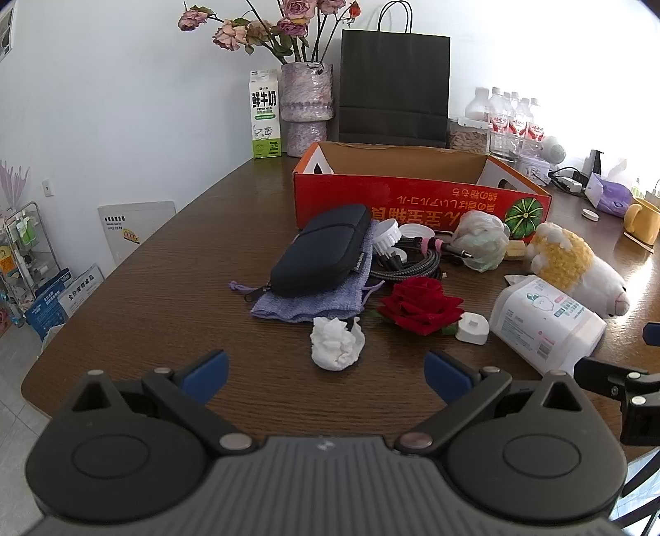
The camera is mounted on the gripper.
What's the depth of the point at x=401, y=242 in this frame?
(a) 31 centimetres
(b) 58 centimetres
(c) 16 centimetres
(a)
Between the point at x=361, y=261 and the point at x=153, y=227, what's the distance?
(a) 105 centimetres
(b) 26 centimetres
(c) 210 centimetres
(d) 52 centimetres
(a)
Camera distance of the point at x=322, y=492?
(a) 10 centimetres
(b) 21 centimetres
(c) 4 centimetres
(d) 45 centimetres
(c)
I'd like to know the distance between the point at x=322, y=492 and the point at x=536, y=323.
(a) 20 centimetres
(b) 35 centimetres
(a)
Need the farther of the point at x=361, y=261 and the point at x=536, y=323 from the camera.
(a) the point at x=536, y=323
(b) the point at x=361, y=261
(b)
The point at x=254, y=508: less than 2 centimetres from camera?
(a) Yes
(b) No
(b)
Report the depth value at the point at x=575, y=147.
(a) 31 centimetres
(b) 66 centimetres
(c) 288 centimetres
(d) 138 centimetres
(b)
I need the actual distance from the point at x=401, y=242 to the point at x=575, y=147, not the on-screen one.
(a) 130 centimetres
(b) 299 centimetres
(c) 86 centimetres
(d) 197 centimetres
(c)
